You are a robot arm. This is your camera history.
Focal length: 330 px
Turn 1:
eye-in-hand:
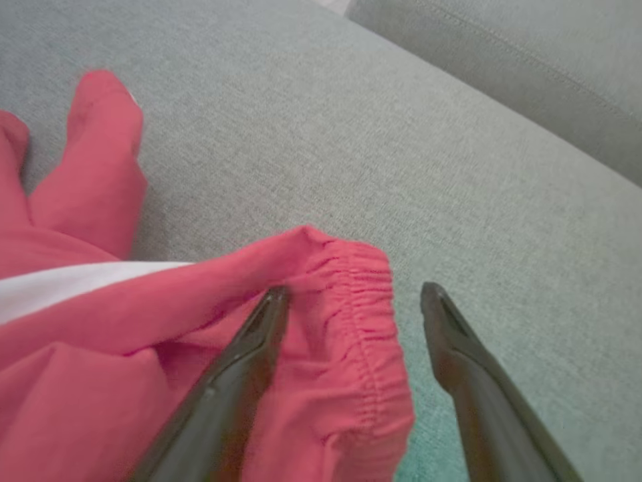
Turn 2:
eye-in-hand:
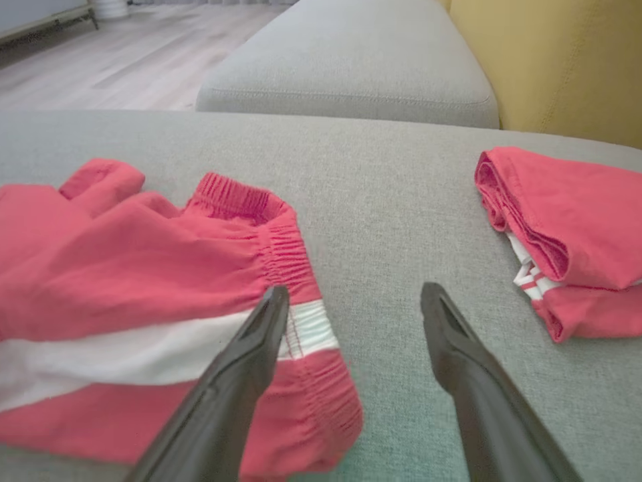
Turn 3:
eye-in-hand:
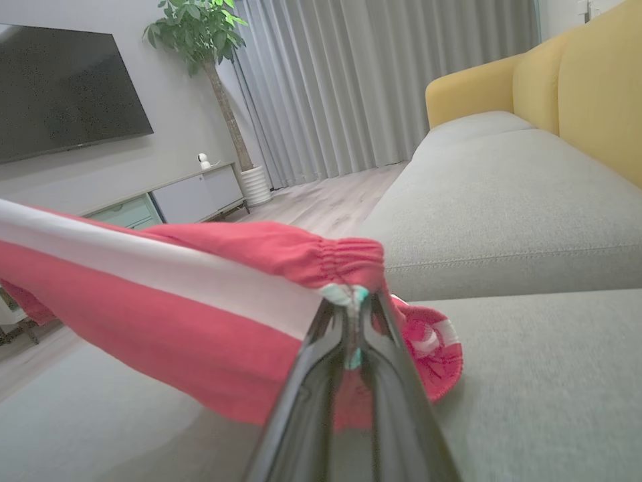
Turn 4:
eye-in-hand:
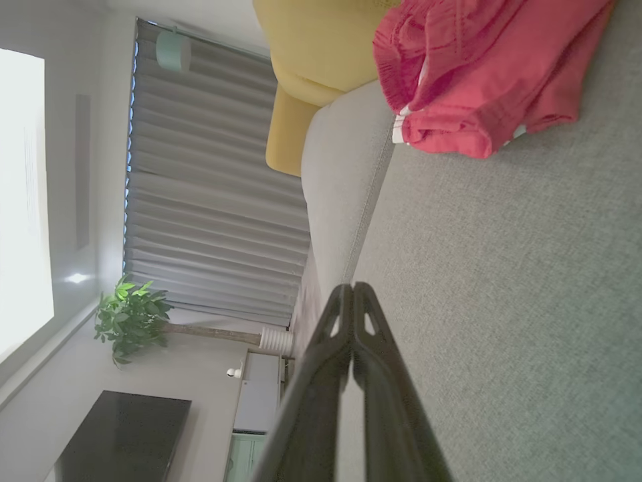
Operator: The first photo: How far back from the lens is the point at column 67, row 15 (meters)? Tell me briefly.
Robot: Estimated at 0.230 meters.
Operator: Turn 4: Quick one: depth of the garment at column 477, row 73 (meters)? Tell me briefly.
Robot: Maybe 0.164 meters.
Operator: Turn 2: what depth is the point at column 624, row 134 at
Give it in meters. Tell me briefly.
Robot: It's 0.460 meters away.
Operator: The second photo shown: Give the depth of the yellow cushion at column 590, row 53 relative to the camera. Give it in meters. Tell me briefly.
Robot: 0.422 meters, roughly.
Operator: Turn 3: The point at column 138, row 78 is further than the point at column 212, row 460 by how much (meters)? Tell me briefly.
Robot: Looks like 2.565 meters.
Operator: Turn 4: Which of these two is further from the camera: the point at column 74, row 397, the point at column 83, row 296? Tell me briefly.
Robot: The point at column 83, row 296.
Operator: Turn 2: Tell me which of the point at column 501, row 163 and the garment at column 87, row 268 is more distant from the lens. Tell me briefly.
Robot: The point at column 501, row 163 is the farther one.
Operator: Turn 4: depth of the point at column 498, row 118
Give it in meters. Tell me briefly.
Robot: Roughly 0.149 meters from the viewpoint.
